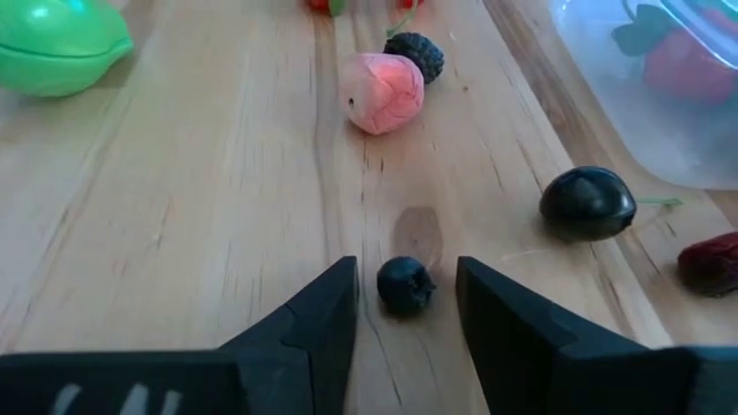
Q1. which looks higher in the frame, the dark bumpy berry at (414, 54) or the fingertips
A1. the dark bumpy berry at (414, 54)

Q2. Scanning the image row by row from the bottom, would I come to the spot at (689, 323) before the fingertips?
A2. yes

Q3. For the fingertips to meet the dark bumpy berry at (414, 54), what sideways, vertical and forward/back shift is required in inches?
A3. 0.2 to the right, 2.4 up and 2.7 forward

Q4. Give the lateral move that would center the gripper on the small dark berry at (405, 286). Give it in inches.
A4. 0.1 to the left

